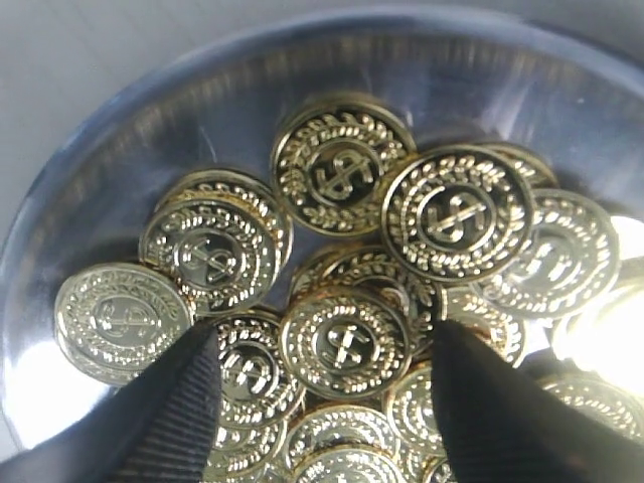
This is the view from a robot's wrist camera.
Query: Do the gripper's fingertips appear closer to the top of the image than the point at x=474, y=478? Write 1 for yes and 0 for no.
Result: 1
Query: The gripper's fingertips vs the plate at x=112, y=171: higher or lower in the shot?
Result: lower
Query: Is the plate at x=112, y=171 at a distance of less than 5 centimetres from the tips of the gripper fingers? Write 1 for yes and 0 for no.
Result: 0
